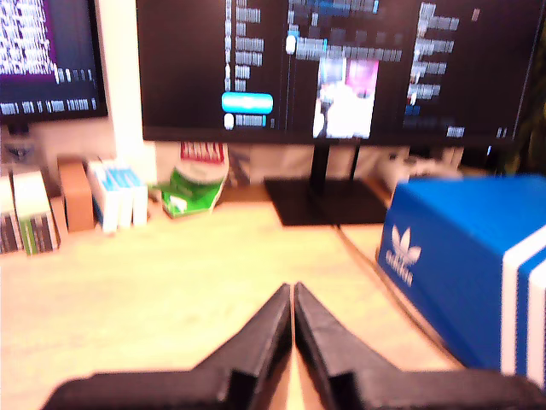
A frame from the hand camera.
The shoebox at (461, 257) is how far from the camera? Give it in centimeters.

~33.5 cm

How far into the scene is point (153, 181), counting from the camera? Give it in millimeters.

~620 mm

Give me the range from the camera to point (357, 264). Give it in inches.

~18.5 in

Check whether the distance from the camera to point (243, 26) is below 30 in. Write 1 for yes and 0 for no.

1

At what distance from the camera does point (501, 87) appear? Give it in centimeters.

~56.6 cm

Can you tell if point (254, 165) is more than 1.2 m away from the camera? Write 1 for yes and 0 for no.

0

